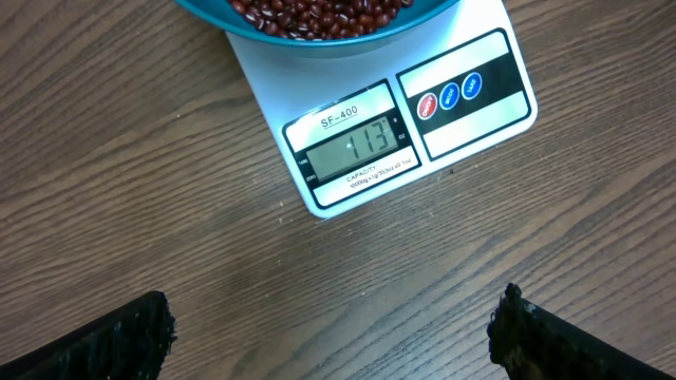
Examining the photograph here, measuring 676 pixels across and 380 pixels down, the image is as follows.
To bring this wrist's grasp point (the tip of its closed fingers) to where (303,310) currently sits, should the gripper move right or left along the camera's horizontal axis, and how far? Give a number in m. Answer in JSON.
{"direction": "left", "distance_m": 0.023}

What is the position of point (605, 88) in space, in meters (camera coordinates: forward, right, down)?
(0.220, 0.173, -0.067)

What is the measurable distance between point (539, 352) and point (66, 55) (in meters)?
0.292

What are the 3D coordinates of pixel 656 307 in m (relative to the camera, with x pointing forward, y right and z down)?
(0.228, 0.212, 0.078)

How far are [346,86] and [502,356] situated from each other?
0.155 m

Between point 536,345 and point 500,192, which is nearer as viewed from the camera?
point 536,345

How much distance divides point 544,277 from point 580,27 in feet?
0.536

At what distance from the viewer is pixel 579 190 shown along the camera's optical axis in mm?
224

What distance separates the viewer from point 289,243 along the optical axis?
0.226 meters

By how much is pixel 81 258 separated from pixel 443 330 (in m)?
0.246

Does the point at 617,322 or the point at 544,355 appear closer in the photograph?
the point at 544,355

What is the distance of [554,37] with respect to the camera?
0.716 ft

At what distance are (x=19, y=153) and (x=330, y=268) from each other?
0.217 meters

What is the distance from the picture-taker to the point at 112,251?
22.6cm

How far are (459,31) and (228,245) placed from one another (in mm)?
194

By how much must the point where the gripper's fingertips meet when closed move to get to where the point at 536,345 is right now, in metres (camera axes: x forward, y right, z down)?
(-0.015, 0.047, 0.003)

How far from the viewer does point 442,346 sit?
0.229m

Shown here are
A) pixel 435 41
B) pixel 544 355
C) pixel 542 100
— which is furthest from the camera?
pixel 542 100

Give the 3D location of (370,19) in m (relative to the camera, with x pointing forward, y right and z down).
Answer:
(0.172, 0.015, -0.086)

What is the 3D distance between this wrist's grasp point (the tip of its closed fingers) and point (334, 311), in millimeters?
141

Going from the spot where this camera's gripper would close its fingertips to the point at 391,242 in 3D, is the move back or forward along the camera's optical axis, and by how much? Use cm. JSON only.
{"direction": "forward", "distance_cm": 13.0}

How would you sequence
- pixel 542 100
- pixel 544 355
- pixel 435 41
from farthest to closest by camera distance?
pixel 542 100 > pixel 435 41 > pixel 544 355

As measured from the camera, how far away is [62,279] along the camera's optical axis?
227 millimetres

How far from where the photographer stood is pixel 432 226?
0.738ft

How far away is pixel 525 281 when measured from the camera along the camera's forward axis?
0.227 m

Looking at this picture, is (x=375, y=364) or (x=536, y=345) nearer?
(x=536, y=345)

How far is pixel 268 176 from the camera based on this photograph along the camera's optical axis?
223mm
